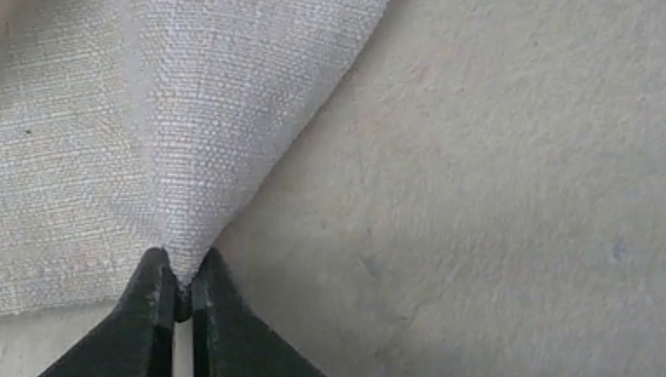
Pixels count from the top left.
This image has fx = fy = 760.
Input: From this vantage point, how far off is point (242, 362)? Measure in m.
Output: That's 0.088 meters.
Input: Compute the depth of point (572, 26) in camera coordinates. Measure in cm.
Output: I'd estimate 14.9 centimeters.
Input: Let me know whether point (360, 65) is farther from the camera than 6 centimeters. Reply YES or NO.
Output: YES.
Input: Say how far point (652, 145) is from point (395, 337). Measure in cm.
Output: I'd say 6.0 centimeters.
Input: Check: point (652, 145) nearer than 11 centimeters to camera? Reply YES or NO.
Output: NO.
